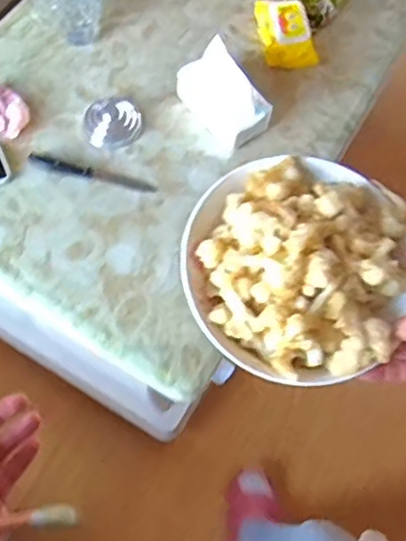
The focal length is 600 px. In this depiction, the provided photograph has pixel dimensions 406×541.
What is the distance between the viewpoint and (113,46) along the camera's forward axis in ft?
3.642

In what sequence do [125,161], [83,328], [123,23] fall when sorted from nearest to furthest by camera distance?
[83,328] → [125,161] → [123,23]

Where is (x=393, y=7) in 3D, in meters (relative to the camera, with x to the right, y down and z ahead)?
(0.380, -0.529, 1.215)

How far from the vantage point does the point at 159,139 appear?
103.8 centimetres

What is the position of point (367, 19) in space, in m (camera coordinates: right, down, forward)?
(0.323, -0.497, 1.192)

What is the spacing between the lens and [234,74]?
3.275 ft

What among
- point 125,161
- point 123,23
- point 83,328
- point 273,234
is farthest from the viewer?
point 123,23

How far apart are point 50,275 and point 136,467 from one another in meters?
0.495

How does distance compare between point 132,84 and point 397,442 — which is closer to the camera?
point 132,84

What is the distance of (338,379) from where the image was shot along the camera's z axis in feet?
1.538

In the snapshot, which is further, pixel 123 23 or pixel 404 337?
pixel 123 23

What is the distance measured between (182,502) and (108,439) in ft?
0.633

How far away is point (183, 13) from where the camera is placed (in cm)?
116.3

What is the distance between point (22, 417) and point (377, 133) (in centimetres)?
187.2

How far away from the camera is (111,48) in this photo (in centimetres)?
110.9

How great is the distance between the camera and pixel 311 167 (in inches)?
20.37

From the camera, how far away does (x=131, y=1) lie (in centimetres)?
116.2

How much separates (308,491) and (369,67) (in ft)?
2.753

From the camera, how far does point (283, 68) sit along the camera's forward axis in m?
1.113

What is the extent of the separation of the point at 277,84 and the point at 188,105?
201mm

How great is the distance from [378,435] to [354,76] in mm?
687

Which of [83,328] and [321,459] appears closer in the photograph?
[83,328]

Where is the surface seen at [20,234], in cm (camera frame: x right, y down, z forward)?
(-28.9, -5.9, 94.2)
